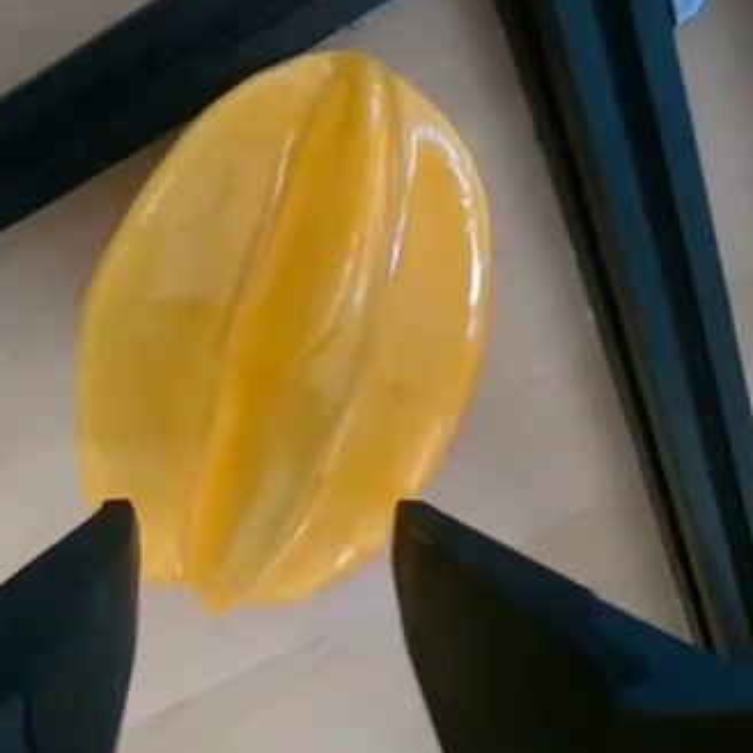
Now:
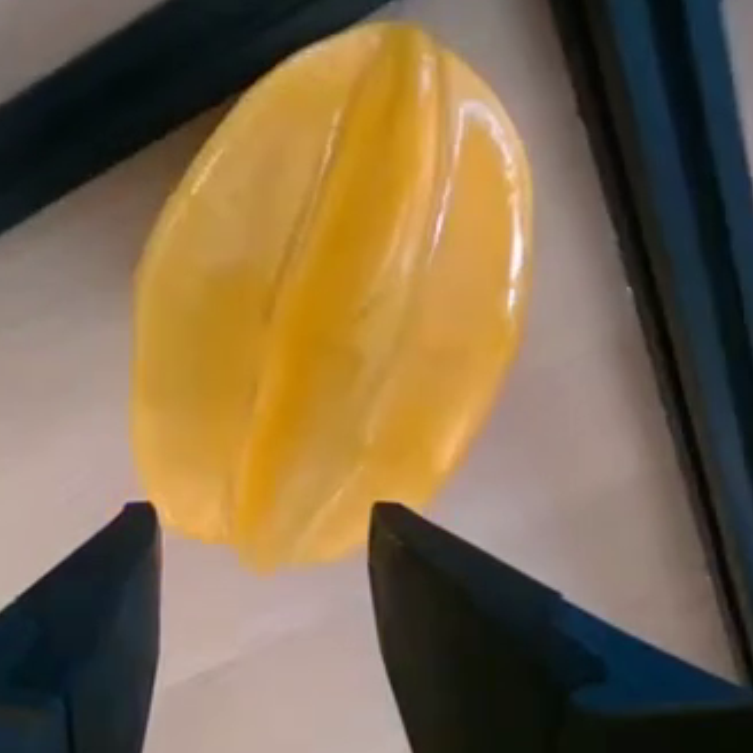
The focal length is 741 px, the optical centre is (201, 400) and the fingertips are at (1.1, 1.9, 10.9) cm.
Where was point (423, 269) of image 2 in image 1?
[379, 298]
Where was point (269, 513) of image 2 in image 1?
[227, 550]
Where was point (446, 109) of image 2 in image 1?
[399, 137]
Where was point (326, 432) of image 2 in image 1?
[283, 466]
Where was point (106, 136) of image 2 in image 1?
[50, 167]
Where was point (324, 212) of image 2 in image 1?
[277, 241]
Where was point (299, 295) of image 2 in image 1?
[252, 325]
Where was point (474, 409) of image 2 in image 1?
[432, 443]
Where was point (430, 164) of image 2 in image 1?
[383, 192]
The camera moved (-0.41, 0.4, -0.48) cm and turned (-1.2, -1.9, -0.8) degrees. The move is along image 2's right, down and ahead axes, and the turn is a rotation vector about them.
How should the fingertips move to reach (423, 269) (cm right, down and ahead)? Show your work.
In image 1: (379, 298)
Lens distortion: small
Without the rotation = (379, 298) rotated by (1.2, 1.9, 0.8) degrees = (407, 284)
Shift in x = 407 - 423 = -16 px
Pixels from centre = 407 - 201 = 206 px
Depth = (focal length * move right - pixels from centre * move ahead) / shift = (741 * (-0.41) - 206 * (-0.48)) / (-16) = (-303.81 - (-98.88)) / (-16) = -204.93 / (-16) = 12.8 cm
Right of the camera = (x - centre x) * depth / focal length = (423 - 201) * 12.8 / 741 = 3.8 cm
Down from the camera = (y - centre y) * depth / focal length = (269 - 400) * 12.8 / 741 = -2.3 cm
Offset = (right, down, depth) - fingertips = (3.8, -2.3, 12.8) - (1.1, 1.9, 10.9) = (2.7, -4.2, 1.9) cm
Is that point where the fingertips would close? no
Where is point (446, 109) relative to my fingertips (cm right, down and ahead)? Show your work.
In image 1: (399, 137)
Lens distortion: small, but the parallax is too slight for a reliable depth
Depth ~ 11.8 cm
Right of the camera = (x - centre x) * depth / focal length = (446 - 201) * 11.8 / 741 = 3.9 cm
Down from the camera = (y - centre y) * depth / focal length = (109 - 400) * 11.8 / 741 = -4.6 cm
Offset = (right, down, depth) - fingertips = (3.9, -4.6, 11.8) - (1.1, 1.9, 10.9) = (2.8, -6.5, 0.9) cm
Is that point where the fingertips would close? no
